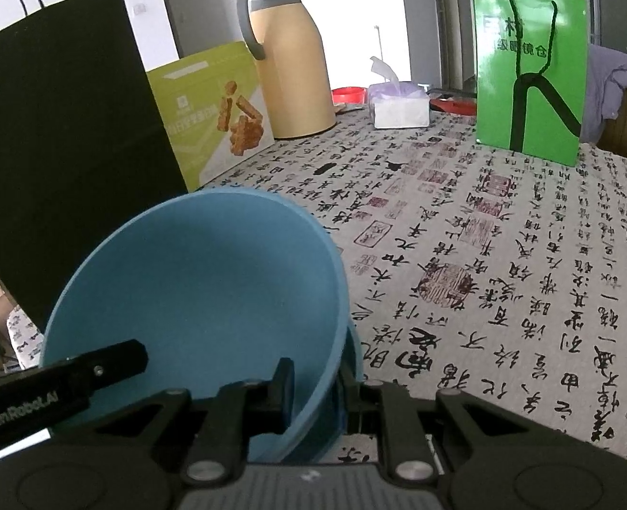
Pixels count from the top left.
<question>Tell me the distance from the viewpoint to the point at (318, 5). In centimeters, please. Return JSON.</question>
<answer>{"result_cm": 263}</answer>
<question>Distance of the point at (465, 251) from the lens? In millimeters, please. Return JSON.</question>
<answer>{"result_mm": 335}</answer>
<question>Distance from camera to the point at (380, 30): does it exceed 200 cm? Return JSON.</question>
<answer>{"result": true}</answer>
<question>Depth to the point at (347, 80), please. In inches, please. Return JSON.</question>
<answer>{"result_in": 119}</answer>
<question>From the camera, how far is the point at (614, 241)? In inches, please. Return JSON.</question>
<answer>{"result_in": 12}</answer>
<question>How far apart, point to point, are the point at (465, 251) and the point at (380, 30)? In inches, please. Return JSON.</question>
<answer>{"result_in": 115}</answer>
